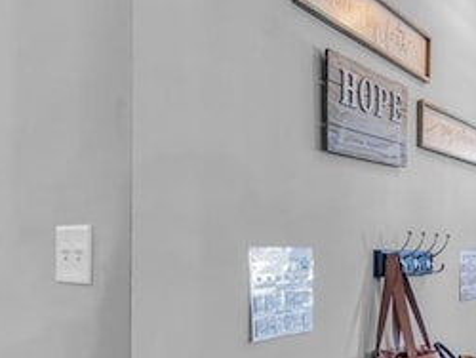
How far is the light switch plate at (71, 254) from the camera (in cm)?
116.3
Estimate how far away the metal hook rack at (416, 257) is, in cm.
196.0
